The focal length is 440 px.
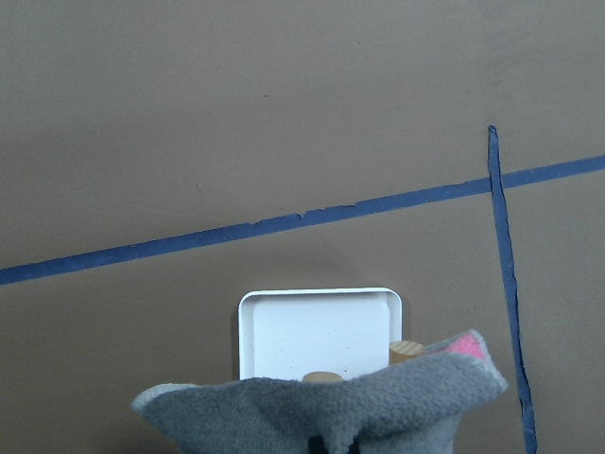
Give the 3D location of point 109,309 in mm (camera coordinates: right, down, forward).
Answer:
(-123, 51, 279)

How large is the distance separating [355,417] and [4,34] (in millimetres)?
288

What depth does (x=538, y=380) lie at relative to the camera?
1.025 ft

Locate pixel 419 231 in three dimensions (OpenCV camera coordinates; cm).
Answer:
(7.8, 0.1, 29.5)

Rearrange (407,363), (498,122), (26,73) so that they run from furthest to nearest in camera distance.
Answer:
(498,122), (26,73), (407,363)

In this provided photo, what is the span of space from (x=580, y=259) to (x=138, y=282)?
0.30 metres

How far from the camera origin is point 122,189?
0.27 metres

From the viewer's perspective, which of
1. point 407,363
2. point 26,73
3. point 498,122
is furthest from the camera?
point 498,122

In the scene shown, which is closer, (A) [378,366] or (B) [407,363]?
(B) [407,363]

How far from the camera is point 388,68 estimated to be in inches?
11.18

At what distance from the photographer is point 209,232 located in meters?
0.28

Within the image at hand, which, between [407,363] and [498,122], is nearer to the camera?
[407,363]

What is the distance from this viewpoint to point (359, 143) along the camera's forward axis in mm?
286

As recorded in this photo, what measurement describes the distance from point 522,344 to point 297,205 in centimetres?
18.6

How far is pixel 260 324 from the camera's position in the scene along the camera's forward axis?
289 mm

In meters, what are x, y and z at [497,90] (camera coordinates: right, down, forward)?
(0.130, -0.093, 0.292)

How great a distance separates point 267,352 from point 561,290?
210 mm

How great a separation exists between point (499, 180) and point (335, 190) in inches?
4.44

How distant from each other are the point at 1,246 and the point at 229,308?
145 mm

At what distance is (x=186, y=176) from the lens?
0.909 feet

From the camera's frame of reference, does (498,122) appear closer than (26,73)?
No

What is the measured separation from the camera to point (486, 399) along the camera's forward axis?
160mm

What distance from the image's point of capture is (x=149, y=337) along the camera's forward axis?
0.929ft
